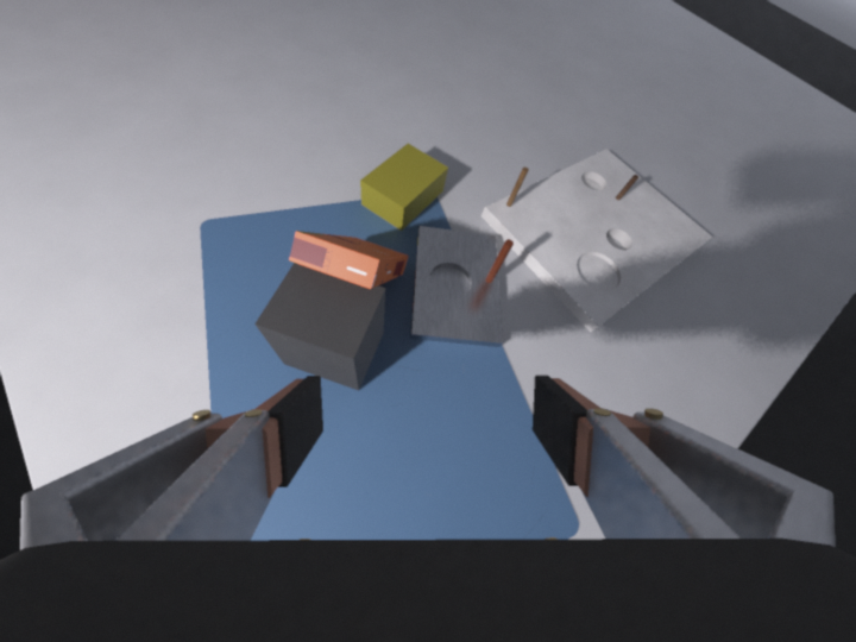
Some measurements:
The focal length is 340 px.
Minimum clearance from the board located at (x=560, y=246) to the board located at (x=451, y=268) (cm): 1.2
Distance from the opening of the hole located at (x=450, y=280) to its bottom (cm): 0.6
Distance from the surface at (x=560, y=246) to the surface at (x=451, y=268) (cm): 11.3
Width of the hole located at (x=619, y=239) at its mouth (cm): 2.8
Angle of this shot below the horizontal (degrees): 62
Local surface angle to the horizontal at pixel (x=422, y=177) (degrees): 0
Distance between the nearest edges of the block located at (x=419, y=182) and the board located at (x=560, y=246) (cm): 4.9
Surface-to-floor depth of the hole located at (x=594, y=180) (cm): 0.9
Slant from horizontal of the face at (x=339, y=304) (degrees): 0
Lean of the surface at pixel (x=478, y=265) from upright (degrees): 90
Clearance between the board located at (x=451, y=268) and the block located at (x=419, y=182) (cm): 1.3
